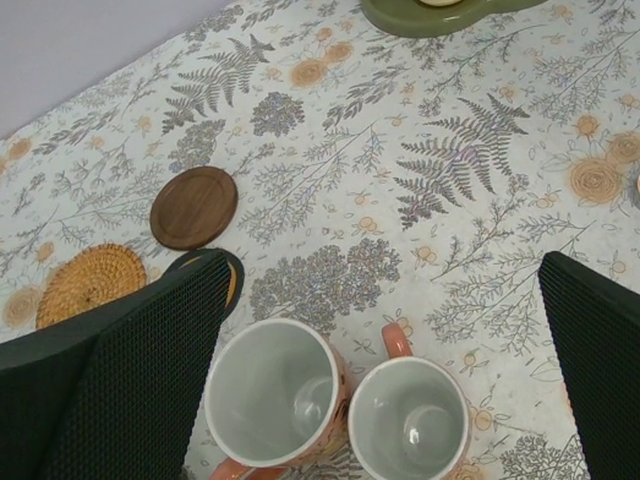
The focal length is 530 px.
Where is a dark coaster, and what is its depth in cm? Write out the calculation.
Location: (195, 203)
Edges: (160, 242), (228, 174)
Size in pixels = √((228 − 160)² + (242 − 174)²) = 96 px
True size ≈ 8.9 cm
Depth = focal length × true size / size in pixels = 530 × 8.9 / 96 = 49.1 cm
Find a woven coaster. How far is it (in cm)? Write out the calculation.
Location: (104, 274)
Edges: (42, 298), (138, 258)
Size in pixels = √((138 − 42)² + (298 − 258)²) = 104 px
True size ≈ 9.8 cm
Depth = focal length × true size / size in pixels = 530 × 9.8 / 104 = 49.9 cm
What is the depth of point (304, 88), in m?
0.555
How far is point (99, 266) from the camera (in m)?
0.490
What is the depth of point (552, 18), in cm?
53.2
